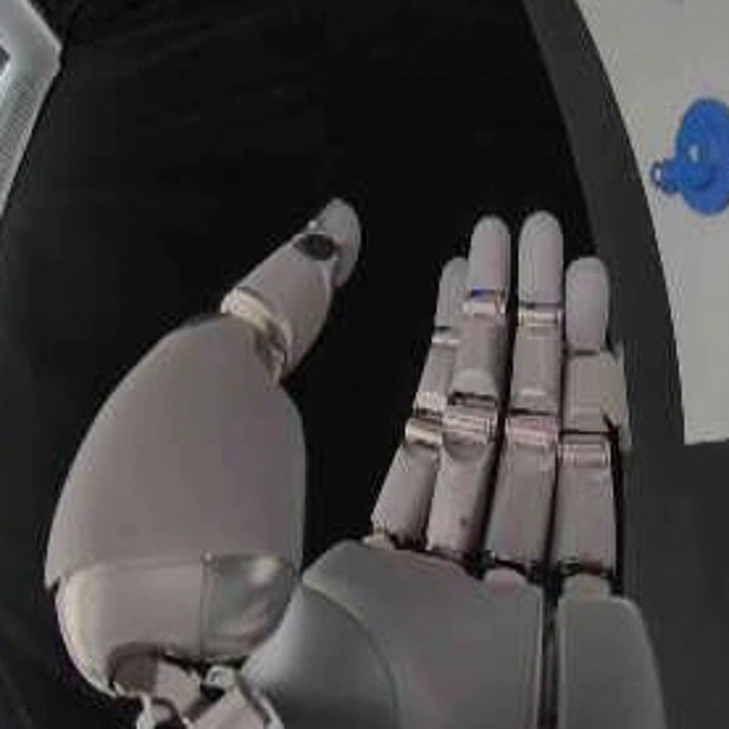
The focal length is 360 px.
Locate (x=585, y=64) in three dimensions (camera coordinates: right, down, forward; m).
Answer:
(0.258, -0.271, 0.307)

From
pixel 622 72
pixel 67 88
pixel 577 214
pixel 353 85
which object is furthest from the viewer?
pixel 67 88

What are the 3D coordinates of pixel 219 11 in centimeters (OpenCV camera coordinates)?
(-39.4, -76.8, 73.9)

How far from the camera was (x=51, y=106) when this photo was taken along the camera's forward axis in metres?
0.91

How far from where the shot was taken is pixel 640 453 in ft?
0.93

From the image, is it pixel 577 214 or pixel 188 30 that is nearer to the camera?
pixel 577 214

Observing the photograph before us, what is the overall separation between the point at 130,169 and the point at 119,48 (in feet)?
1.79

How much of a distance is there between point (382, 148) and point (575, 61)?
12.66 inches

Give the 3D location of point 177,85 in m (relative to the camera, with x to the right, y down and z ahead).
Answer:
(-0.479, -0.568, 0.729)

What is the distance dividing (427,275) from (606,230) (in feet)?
0.89

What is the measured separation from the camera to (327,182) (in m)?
0.57

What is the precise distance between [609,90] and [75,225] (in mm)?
1132

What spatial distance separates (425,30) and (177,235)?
1.957 feet

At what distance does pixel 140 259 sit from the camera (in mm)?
658

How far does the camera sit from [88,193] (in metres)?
0.74

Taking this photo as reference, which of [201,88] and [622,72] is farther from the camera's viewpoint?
[201,88]

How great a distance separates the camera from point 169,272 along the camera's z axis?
0.63m

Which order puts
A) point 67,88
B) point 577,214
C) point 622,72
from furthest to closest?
point 67,88 → point 577,214 → point 622,72

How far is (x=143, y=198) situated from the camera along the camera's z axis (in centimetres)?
68.5

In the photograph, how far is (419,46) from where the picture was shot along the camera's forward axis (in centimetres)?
56.7

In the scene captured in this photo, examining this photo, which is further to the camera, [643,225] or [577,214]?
[577,214]

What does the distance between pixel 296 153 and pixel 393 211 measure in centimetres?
21.6

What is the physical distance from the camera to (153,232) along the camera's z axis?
660mm
